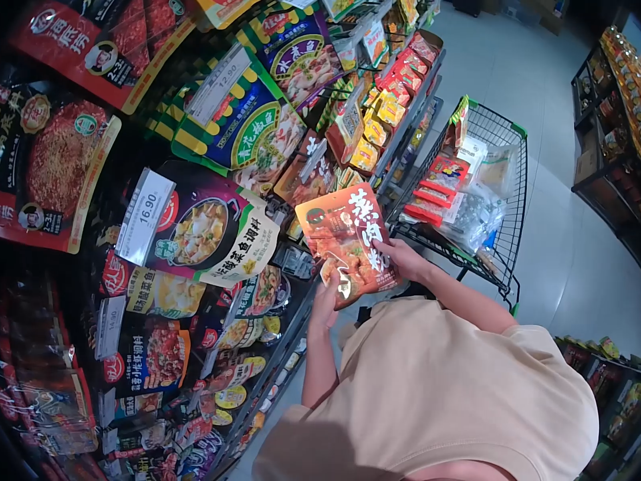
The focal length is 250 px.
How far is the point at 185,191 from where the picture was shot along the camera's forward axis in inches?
12.14

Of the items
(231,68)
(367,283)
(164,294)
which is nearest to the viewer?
(231,68)

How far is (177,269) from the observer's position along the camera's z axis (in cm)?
37.3

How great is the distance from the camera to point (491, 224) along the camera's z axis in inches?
32.41

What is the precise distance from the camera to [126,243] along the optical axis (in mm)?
205

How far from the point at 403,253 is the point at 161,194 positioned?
478 millimetres

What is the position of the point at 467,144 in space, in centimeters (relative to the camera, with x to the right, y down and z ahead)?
(71.6, -47.2, 98.0)

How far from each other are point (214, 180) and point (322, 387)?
0.467 metres

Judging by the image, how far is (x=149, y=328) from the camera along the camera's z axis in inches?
16.68

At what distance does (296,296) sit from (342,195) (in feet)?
1.714

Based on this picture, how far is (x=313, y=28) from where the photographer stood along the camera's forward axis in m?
0.336

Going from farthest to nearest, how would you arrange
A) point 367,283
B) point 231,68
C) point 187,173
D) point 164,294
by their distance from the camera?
1. point 367,283
2. point 164,294
3. point 187,173
4. point 231,68

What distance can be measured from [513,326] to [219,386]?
81.9 cm

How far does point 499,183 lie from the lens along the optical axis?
0.828 m

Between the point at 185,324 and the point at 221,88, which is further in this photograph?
the point at 185,324

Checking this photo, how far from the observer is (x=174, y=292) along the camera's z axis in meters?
0.441

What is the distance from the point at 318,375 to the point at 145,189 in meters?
0.487

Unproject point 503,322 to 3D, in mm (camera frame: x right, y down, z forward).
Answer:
(339, 154, 345)

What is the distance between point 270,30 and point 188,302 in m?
0.562

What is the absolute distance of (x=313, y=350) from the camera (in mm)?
516

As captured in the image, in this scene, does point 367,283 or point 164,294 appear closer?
point 164,294

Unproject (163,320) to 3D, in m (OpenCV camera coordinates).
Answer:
(-0.377, 0.192, 0.481)
